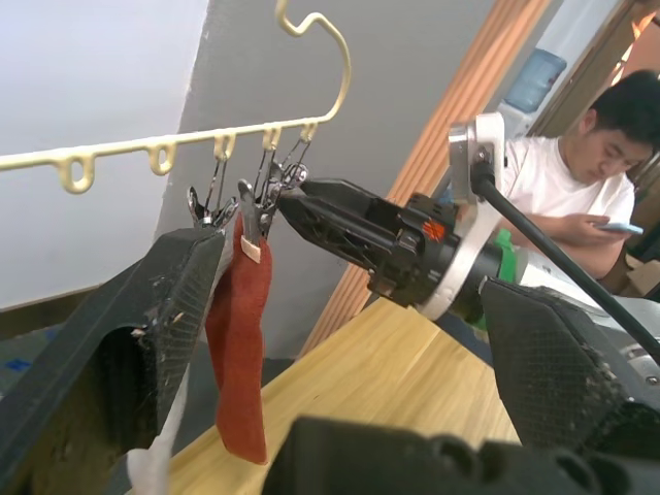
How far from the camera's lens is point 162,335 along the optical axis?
0.203 feet

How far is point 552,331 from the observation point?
0.247ft

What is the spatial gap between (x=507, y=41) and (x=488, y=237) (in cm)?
39.1

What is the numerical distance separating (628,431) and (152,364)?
73 mm

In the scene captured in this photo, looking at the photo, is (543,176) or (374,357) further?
(543,176)

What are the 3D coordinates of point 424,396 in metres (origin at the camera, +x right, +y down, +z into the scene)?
(0.108, 0.177, 0.478)

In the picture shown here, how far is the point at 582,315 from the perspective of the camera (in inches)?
3.12

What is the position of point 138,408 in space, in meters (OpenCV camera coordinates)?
(-0.032, 0.027, 0.066)

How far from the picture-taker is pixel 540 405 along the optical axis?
75mm

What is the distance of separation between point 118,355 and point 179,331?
0.01 meters

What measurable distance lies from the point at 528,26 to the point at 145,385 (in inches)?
22.18

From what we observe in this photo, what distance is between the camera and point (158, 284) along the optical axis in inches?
2.63

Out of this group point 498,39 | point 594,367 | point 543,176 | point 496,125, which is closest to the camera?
point 594,367

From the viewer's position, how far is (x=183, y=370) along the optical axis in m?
0.08

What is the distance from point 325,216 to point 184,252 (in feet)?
0.41

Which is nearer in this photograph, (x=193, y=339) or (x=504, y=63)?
(x=193, y=339)

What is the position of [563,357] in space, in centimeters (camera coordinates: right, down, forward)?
(4.1, 2.0, 7.1)

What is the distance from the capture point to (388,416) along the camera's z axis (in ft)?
1.46

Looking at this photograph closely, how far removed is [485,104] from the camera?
54.0cm

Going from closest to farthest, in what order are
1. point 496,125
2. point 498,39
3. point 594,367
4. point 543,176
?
point 594,367 < point 496,125 < point 498,39 < point 543,176

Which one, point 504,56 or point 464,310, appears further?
point 504,56

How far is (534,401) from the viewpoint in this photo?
0.08 meters

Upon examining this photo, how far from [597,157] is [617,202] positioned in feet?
0.40
